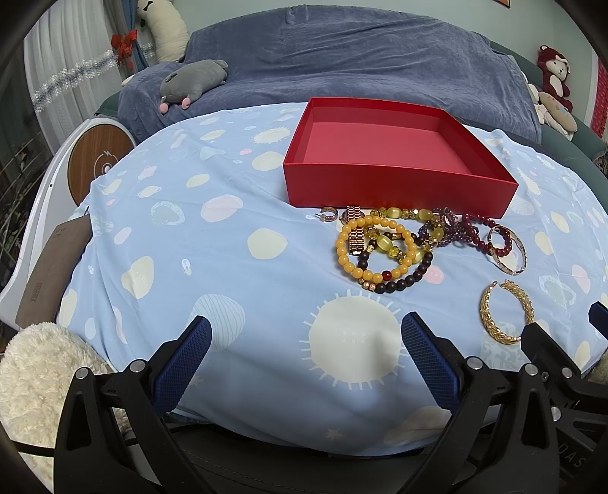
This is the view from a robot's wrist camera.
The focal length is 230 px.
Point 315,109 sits 13.8in from the camera.
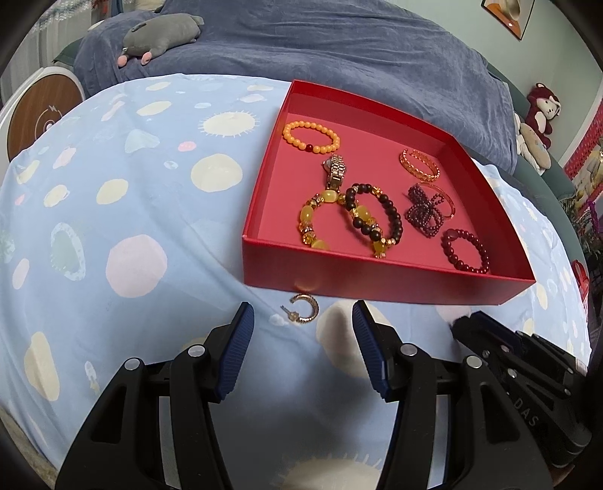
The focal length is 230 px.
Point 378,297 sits 5.4in from the camera.
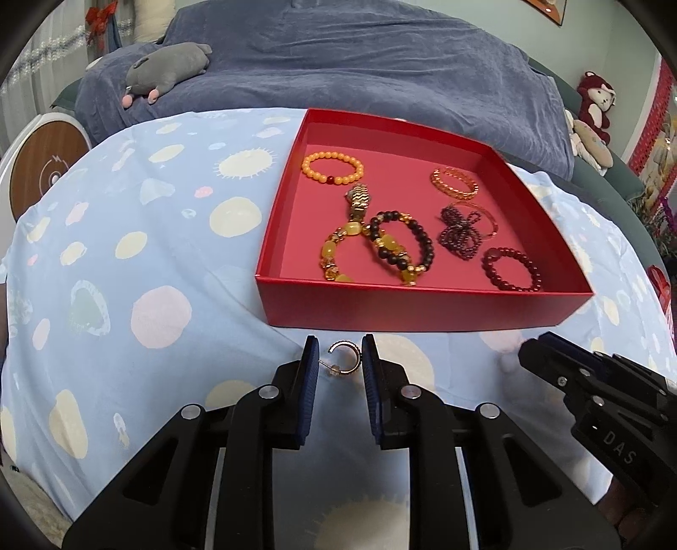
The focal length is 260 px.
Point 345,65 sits 33.4in from the camera.
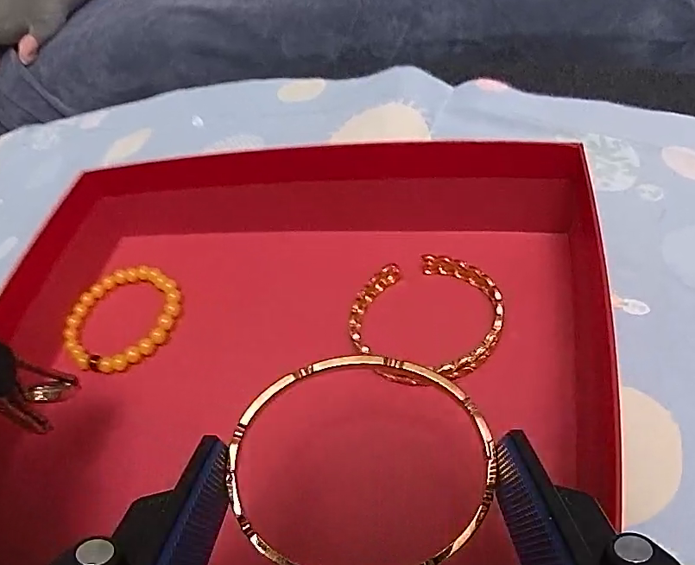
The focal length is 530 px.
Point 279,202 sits 9.5in from the camera.
